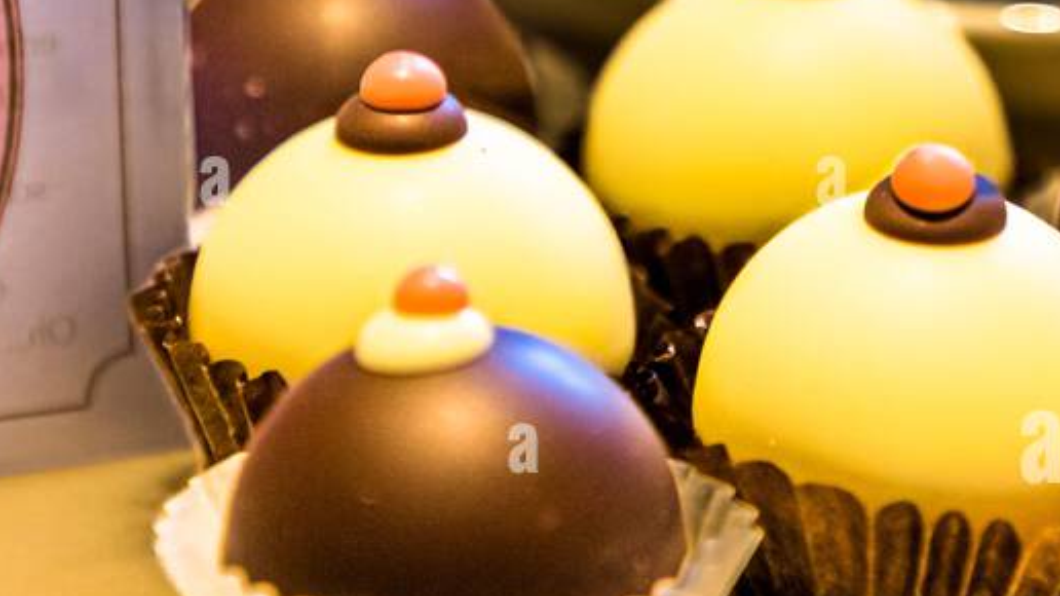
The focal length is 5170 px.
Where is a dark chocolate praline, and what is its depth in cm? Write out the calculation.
Location: (457, 494)
Edge pixels: (239, 494), (676, 498)
Apparent span = √((676 − 239)² + (498 − 494)²) = 437 px
Actual span ≈ 3.0 cm
Distance = focal length × actual span ÷ apparent span = 5170 × 3.0 ÷ 437 = 35.5 cm
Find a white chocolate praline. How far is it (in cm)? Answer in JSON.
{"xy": [925, 366], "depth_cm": 37.3}
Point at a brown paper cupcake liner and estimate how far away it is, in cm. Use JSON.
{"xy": [952, 557], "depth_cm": 37.7}
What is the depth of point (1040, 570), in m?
0.378
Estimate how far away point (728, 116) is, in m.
0.414
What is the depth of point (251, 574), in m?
0.362
